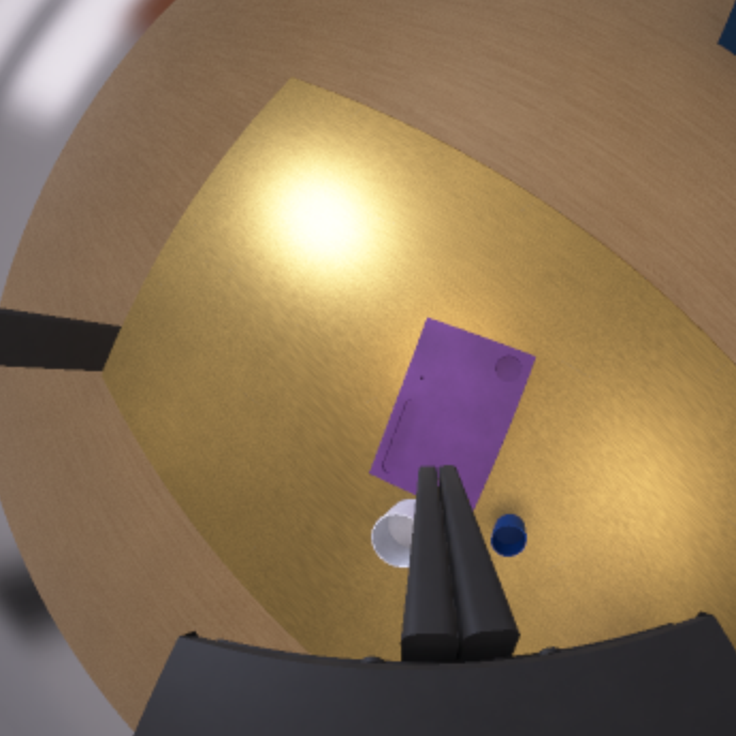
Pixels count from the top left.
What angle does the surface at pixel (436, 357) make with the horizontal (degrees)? 0°
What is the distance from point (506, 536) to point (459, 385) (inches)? 7.0 inches
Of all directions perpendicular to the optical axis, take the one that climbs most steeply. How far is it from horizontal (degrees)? 22°
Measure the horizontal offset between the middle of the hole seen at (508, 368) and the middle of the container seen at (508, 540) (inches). 7.0 inches
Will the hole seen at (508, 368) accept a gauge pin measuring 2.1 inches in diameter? No
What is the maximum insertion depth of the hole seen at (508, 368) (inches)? 0.3 inches
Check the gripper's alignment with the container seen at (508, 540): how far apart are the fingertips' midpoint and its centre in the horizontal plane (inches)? 5.1 inches
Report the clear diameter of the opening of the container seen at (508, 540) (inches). 1.4 inches
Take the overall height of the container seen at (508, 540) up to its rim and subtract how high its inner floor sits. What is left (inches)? 1.2 inches
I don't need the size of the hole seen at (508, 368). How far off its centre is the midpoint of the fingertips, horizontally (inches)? 2.2 inches
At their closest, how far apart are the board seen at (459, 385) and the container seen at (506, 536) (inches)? 1.1 inches
